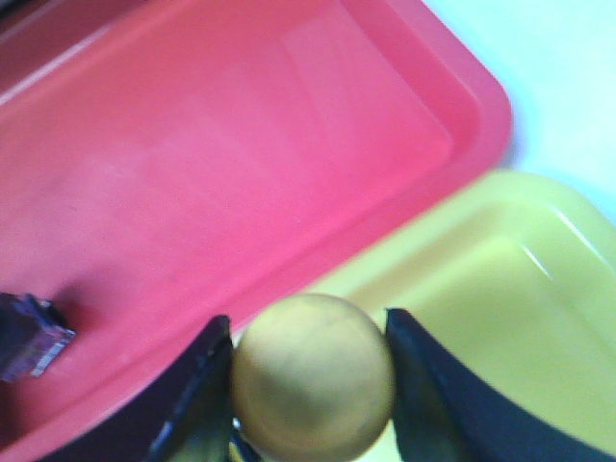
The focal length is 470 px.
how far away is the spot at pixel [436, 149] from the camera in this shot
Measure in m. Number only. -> 0.246
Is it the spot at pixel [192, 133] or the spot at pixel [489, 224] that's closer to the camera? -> spot at pixel [489, 224]
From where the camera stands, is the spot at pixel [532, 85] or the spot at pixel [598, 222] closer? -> spot at pixel [598, 222]
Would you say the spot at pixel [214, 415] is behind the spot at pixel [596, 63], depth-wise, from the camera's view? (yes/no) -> no
